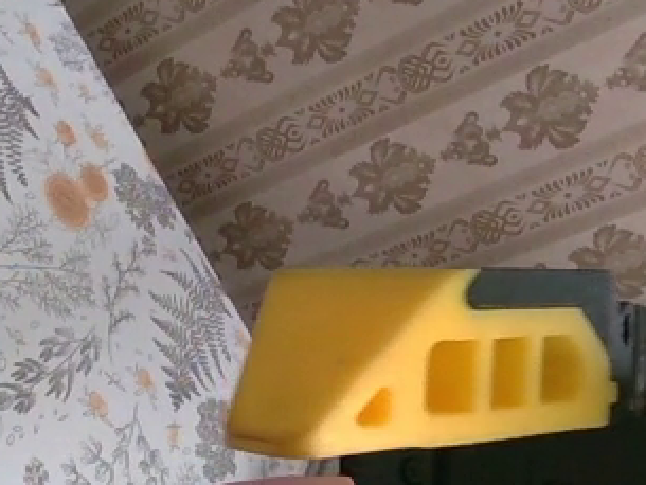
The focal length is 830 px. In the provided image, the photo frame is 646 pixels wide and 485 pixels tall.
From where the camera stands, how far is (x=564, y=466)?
0.16m

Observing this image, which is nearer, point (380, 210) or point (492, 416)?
point (492, 416)

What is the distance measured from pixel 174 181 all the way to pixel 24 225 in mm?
257

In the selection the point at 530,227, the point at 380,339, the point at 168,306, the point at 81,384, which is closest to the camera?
the point at 380,339

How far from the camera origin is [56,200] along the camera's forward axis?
536 mm

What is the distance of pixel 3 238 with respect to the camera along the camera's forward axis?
0.47 metres

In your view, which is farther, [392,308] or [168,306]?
[168,306]

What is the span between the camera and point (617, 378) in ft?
0.50

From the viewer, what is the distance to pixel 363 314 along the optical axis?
0.12 meters

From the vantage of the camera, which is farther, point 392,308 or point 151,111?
point 151,111

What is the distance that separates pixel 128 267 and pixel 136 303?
2.8 centimetres

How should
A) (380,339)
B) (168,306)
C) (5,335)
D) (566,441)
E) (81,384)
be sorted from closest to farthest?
(380,339) < (566,441) < (5,335) < (81,384) < (168,306)

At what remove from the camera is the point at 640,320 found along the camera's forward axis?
171mm

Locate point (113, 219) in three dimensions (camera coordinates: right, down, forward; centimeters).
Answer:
(-15.2, -1.7, 58.8)

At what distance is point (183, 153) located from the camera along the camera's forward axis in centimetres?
73.3

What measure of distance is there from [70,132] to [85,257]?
0.10 metres

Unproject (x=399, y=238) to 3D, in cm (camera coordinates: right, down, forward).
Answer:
(6.4, -0.3, 72.3)

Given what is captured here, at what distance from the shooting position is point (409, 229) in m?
0.72

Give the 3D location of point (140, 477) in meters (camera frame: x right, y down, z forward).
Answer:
(-0.115, 0.148, 0.504)

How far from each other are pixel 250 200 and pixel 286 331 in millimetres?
620

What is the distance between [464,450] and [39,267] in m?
0.38

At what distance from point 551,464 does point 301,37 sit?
1.832ft

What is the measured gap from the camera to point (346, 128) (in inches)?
27.40
